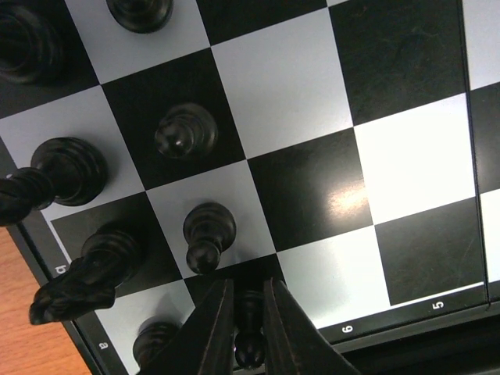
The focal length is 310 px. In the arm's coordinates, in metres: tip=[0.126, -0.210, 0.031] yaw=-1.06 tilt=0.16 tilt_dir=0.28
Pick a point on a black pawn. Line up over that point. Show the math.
Black pawn: pixel (208, 224)
Going straight down, the gripper lands at: (249, 299)
Error right in the picture ≈ -0.011 m
Error up in the picture ≈ 0.027 m
Picture right, in the arm's axes = (cos(yaw), sin(yaw)) = (cos(-1.06), sin(-1.06)) = (0.489, -0.872)
Picture up, in the arm's axes = (-sin(yaw), cos(yaw)) = (0.872, 0.489)
Move = error right · picture right + error up · picture up = -0.011 · (0.489, -0.872) + 0.027 · (0.872, 0.489) = (0.018, 0.023) m
New position = tip + move = (0.126, -0.210) + (0.018, 0.023) = (0.144, -0.187) m
Length of the move = √(0.018² + 0.023²) = 0.029 m
Lined up already (within 0.02 m)? 0.029 ≥ 0.02, so no
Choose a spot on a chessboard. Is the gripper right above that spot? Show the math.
Chessboard: pixel (353, 171)
Going straight down, the gripper lands at: (249, 299)
Error right in the picture ≈ 0.031 m
Error up in the picture ≈ 0.040 m
Picture right, in the arm's axes = (cos(yaw), sin(yaw)) = (cos(-1.06), sin(-1.06)) = (0.489, -0.872)
Picture up, in the arm's axes = (-sin(yaw), cos(yaw)) = (0.872, 0.489)
Move = error right · picture right + error up · picture up = 0.031 · (0.489, -0.872) + 0.040 · (0.872, 0.489) = (0.050, -0.007) m
New position = tip + move = (0.126, -0.210) + (0.050, -0.007) = (0.176, -0.217) m
Length of the move = √(0.050² + (-0.007)²) = 0.050 m
Lined up (within 0.02 m)? 0.050 ≥ 0.02, so no
